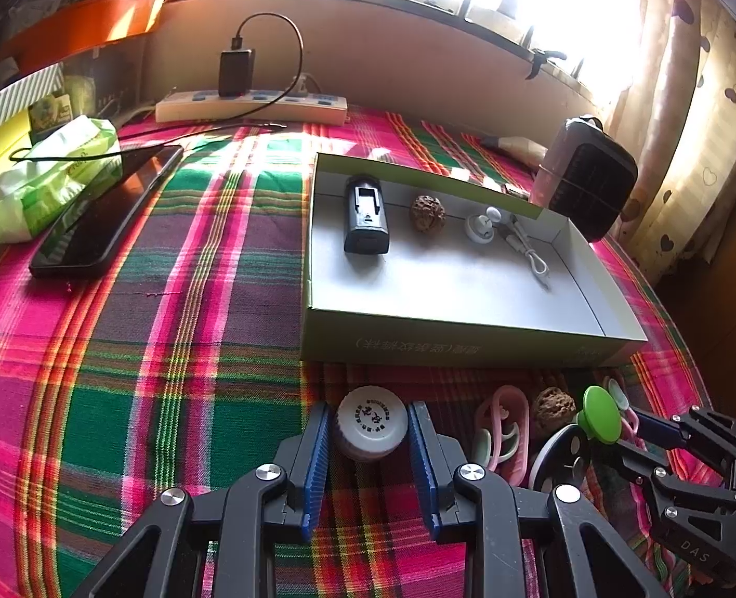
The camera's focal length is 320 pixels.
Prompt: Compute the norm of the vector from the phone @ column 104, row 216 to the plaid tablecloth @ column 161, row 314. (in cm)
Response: 11.5

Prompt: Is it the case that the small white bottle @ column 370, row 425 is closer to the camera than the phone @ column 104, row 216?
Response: yes

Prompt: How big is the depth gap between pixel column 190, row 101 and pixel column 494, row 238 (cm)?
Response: 5.2

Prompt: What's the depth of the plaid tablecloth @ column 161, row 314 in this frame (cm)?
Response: 13.6

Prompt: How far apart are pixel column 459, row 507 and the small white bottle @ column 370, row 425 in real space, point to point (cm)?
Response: 4.9

